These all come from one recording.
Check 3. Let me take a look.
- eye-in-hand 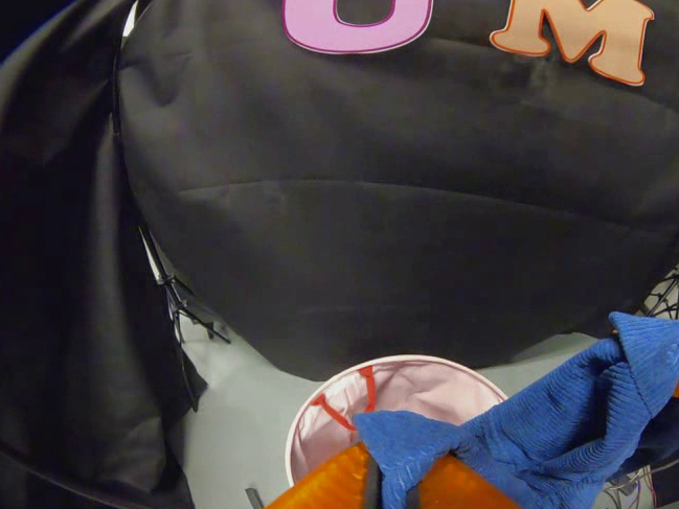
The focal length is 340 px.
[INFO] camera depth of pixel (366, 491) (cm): 8
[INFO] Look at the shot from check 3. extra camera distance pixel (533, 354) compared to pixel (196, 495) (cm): 24
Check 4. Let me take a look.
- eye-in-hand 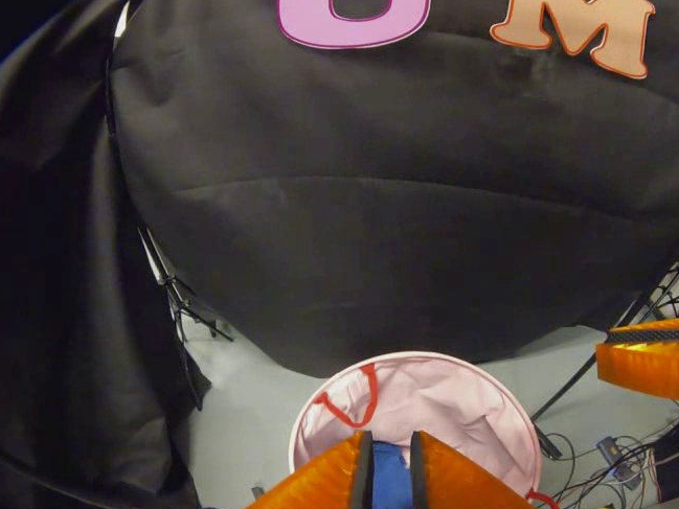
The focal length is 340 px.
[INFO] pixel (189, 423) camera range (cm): 58
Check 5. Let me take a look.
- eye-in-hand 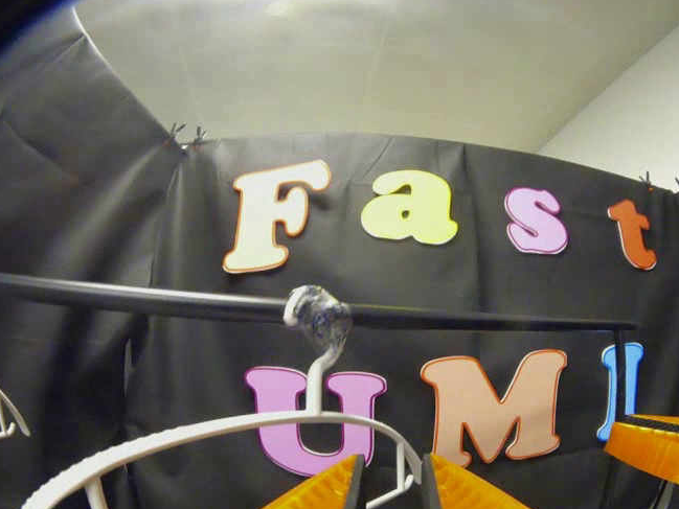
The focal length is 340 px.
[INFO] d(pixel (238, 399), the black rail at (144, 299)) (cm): 55
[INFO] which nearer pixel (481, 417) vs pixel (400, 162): pixel (481, 417)
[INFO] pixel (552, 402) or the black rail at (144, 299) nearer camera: black rail at (144, 299)
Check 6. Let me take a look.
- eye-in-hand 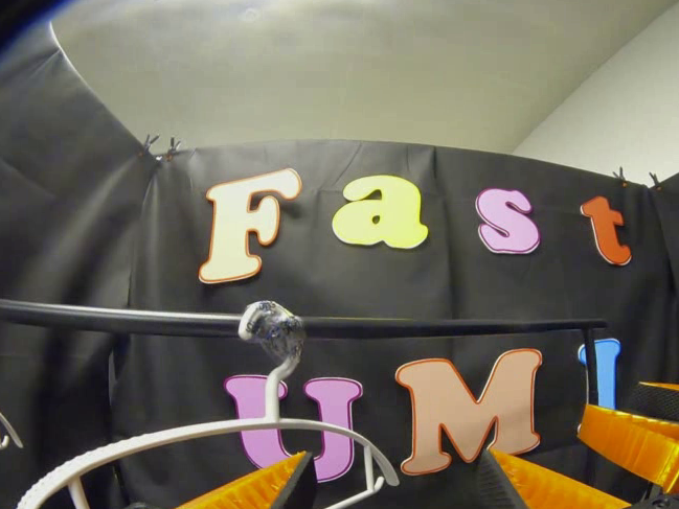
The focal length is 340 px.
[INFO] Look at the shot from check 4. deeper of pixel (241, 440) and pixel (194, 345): pixel (194, 345)
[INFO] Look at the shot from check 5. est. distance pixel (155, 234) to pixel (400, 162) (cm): 69
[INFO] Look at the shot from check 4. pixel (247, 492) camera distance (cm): 46
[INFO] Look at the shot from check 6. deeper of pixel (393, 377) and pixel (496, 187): pixel (496, 187)
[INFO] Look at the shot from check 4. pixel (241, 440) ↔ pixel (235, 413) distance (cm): 7
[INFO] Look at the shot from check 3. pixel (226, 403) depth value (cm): 62
